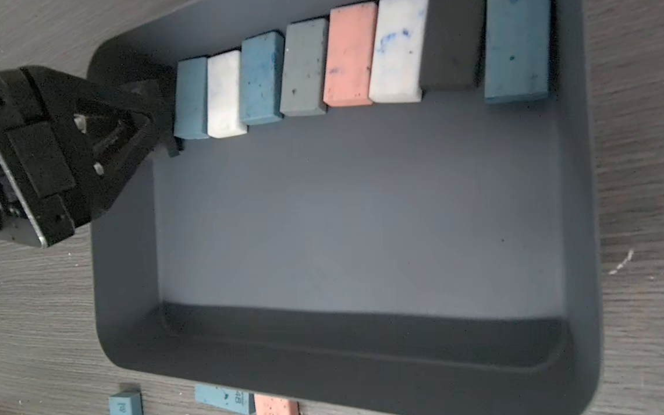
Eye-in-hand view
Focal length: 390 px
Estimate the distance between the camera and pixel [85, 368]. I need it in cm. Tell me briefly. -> Looks like 34.4 cm.
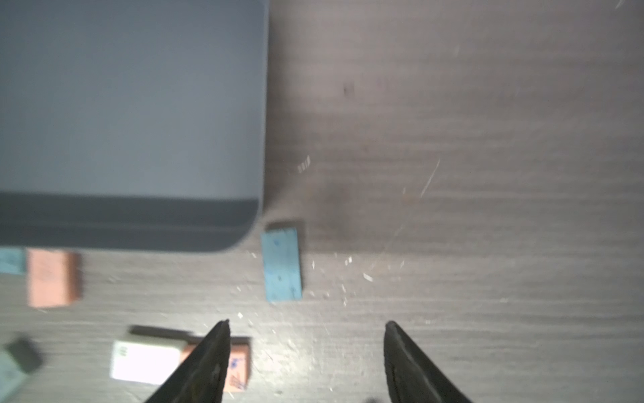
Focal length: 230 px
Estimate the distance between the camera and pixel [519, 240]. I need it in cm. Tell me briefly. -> Looks like 16.5 cm.
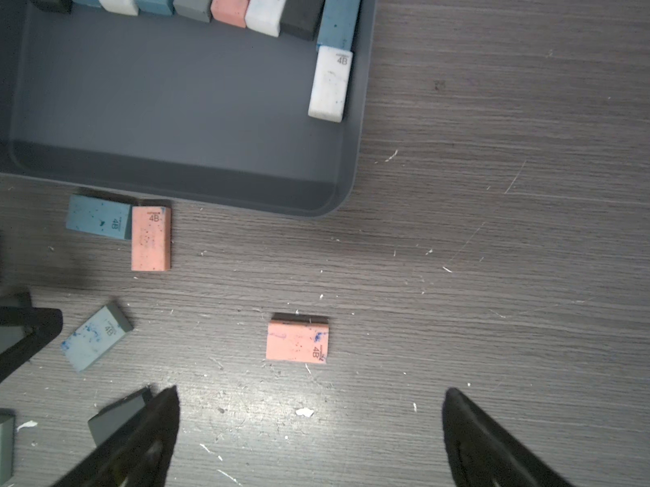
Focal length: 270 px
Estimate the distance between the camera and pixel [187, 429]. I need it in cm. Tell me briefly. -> Looks like 20.3 cm.
